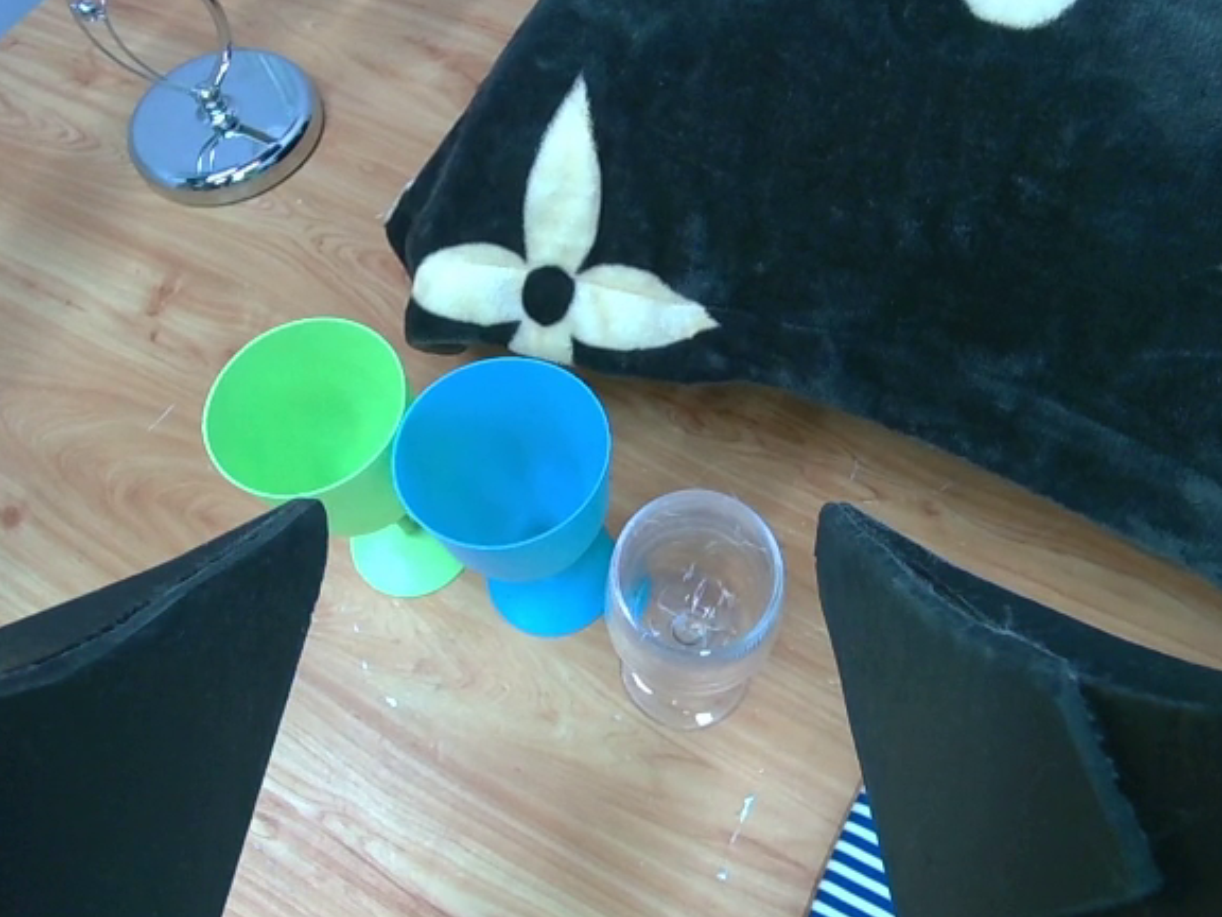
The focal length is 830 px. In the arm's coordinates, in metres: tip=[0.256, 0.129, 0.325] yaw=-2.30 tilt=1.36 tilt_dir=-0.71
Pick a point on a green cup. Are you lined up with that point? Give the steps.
Green cup: pixel (308, 400)
Going straight down, the gripper lands at: (622, 740)
Error right in the image ≈ -0.141 m
Error up in the image ≈ 0.132 m
Image right, in the arm's axes = (cos(yaw), sin(yaw)) = (cos(-2.30), sin(-2.30)) = (-0.666, -0.746)
Image up, in the arm's axes = (-sin(yaw), cos(yaw)) = (0.746, -0.666)
Move = error right × image right + error up × image up = -0.141 × (-0.666, -0.746) + 0.132 × (0.746, -0.666) = (0.192, 0.017) m
Goal = tip + move = (0.256, 0.129) + (0.192, 0.017) = (0.448, 0.146) m
Distance to move = √(0.192² + 0.017²) = 0.193 m
Lined up (within 0.02 m)? 0.193 ≥ 0.02, so no
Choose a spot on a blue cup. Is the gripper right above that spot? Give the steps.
Blue cup: pixel (503, 451)
Going straight down, the gripper lands at: (622, 740)
Error right in the image ≈ -0.049 m
Error up in the image ≈ 0.108 m
Image right, in the arm's axes = (cos(yaw), sin(yaw)) = (cos(-2.30), sin(-2.30)) = (-0.666, -0.746)
Image up, in the arm's axes = (-sin(yaw), cos(yaw)) = (0.746, -0.666)
Move = error right × image right + error up × image up = -0.049 × (-0.666, -0.746) + 0.108 × (0.746, -0.666) = (0.113, -0.035) m
Goal = tip + move = (0.256, 0.129) + (0.113, -0.035) = (0.369, 0.094) m
Distance to move = √(0.113² + (-0.035)²) = 0.118 m
Lined up (within 0.02 m)? 0.118 ≥ 0.02, so no
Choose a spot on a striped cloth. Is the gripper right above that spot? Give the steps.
Striped cloth: pixel (851, 898)
Going straight down, the gripper lands at: (622, 740)
Error right in the image ≈ 0.106 m
Error up in the image ≈ -0.071 m
Image right, in the arm's axes = (cos(yaw), sin(yaw)) = (cos(-2.30), sin(-2.30)) = (-0.666, -0.746)
Image up, in the arm's axes = (-sin(yaw), cos(yaw)) = (0.746, -0.666)
Move = error right × image right + error up × image up = 0.106 × (-0.666, -0.746) + (-0.071) × (0.746, -0.666) = (-0.124, -0.032) m
Goal = tip + move = (0.256, 0.129) + (-0.124, -0.032) = (0.132, 0.097) m
Distance to move = √((-0.124)² + (-0.032)²) = 0.128 m
Lined up (within 0.02 m)? 0.128 ≥ 0.02, so no
